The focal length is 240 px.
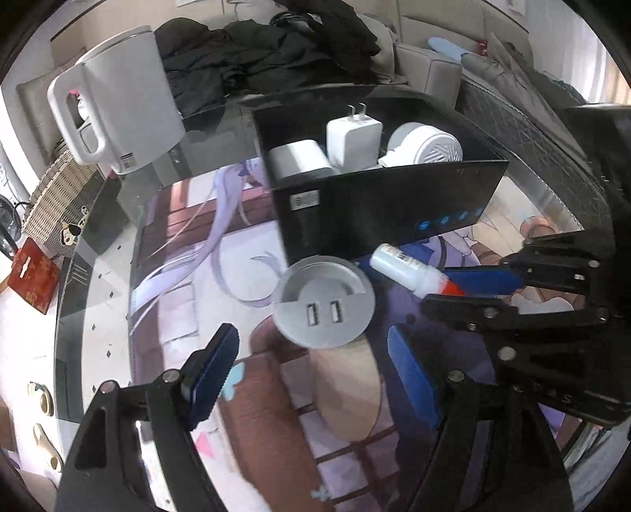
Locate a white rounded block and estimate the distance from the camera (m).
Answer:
(299, 160), 0.160 m

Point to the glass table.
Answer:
[98, 276]

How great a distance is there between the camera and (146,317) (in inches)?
5.75

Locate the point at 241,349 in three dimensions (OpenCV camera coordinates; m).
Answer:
(-0.044, 0.053, 0.136)

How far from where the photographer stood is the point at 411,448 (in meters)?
0.10

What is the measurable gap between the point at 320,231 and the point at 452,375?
0.10 metres

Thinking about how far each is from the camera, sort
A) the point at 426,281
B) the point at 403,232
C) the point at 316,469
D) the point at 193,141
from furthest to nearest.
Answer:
the point at 193,141
the point at 403,232
the point at 426,281
the point at 316,469

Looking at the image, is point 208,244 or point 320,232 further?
point 208,244

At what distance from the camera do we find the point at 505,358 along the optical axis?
6.7cm

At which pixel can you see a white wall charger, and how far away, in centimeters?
[352, 138], 17.6 centimeters

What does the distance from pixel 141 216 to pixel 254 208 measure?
0.443 feet

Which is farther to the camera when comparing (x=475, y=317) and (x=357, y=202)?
(x=357, y=202)

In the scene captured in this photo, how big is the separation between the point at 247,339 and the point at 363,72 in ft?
2.93

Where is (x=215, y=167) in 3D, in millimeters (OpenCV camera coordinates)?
(-114, -109, 248)

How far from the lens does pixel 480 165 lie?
121 mm

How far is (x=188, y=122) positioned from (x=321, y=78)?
0.53 m

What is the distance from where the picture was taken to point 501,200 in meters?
0.21

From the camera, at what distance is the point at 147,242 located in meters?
0.19

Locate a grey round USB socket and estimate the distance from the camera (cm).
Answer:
(324, 302), 13.3 cm

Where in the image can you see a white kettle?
(119, 106)

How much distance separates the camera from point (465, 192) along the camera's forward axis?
0.462ft

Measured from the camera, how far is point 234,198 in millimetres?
212
